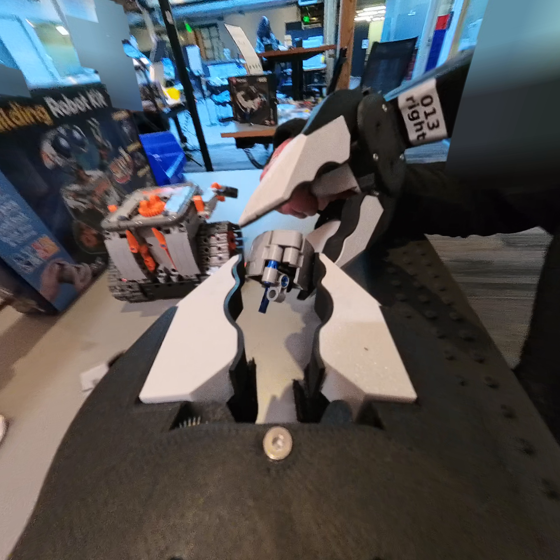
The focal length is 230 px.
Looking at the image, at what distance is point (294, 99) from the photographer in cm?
228.7

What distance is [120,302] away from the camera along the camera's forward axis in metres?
0.32

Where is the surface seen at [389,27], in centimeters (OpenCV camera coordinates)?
(195.9, -451.6, 420.3)

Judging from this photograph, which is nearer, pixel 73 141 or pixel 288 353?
pixel 288 353

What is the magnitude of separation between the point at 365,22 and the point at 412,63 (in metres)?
1.37

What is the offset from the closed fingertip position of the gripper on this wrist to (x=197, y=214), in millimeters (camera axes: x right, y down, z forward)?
(-99, -62, 128)

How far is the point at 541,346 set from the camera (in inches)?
9.19

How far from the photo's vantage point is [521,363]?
25.2 centimetres

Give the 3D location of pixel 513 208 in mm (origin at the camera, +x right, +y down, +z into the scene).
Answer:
(299, -91, 300)

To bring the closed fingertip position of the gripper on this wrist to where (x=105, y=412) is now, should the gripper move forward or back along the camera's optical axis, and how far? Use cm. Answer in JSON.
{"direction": "back", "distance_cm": 9.3}

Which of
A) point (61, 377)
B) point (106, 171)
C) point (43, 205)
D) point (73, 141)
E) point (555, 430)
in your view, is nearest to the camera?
point (555, 430)

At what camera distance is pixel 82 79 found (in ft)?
1.08

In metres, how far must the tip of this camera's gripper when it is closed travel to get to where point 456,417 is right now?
0.12

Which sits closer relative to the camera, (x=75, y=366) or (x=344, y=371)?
(x=344, y=371)

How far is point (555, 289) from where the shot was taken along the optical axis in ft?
0.75

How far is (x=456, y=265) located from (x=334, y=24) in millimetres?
5699

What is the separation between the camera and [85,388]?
20.2cm

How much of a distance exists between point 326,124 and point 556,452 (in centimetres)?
25.9

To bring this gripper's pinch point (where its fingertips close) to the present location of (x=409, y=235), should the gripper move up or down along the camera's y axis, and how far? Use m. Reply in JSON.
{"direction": "up", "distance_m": 0.051}

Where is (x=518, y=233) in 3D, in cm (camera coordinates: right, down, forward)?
(164.1, -32.0, 161.5)

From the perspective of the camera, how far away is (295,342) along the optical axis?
0.25m

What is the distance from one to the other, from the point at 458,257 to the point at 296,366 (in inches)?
65.98

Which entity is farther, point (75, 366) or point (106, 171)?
point (106, 171)

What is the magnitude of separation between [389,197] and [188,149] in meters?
3.88

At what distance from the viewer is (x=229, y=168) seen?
10.261 feet

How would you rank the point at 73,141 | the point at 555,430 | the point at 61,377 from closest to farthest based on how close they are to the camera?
the point at 555,430 < the point at 61,377 < the point at 73,141
